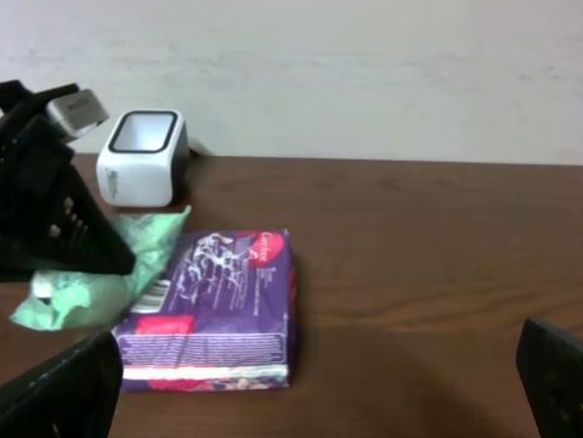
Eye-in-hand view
farther from viewpoint the surface at (x=313, y=147) vs the surface at (x=420, y=252)	the surface at (x=313, y=147)
distance camera to the surface at (x=346, y=369)	0.284 m
straight-line distance the surface at (x=313, y=147) to the surface at (x=459, y=211)	0.234 m
additional distance the surface at (x=459, y=211) beyond the surface at (x=96, y=242)	0.219 m
the surface at (x=558, y=351) distance from viewpoint	0.078 m
